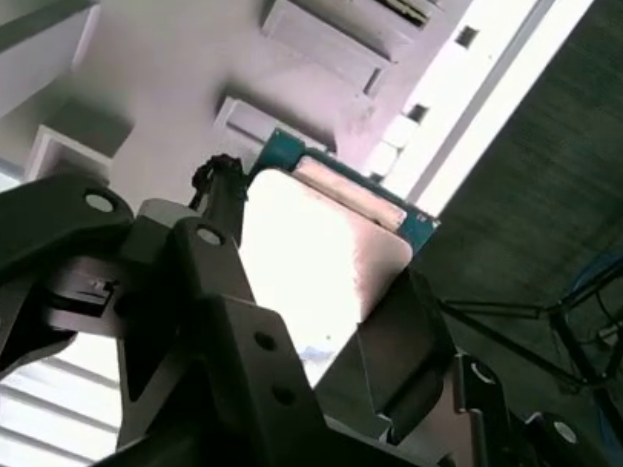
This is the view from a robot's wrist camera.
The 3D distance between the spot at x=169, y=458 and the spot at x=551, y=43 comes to 10.8 inches.
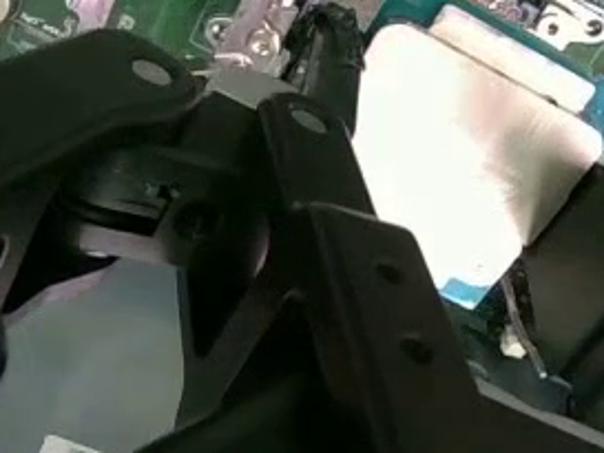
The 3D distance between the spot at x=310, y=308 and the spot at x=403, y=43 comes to 2.6 inches.
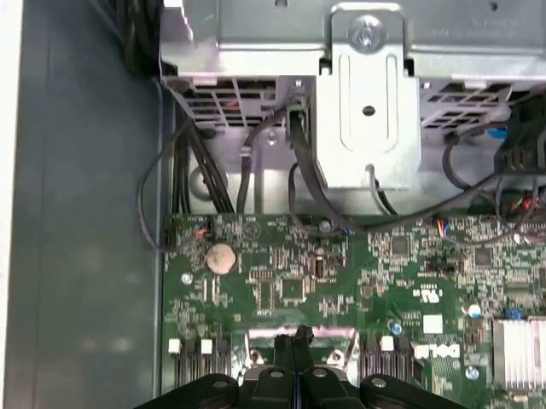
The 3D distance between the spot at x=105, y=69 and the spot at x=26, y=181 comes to 3.0 inches.
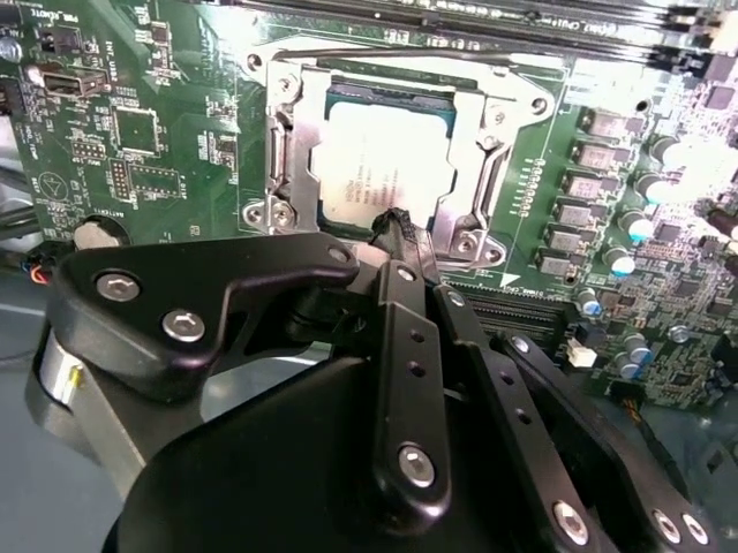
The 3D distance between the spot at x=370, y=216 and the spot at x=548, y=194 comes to 2.5 inches.
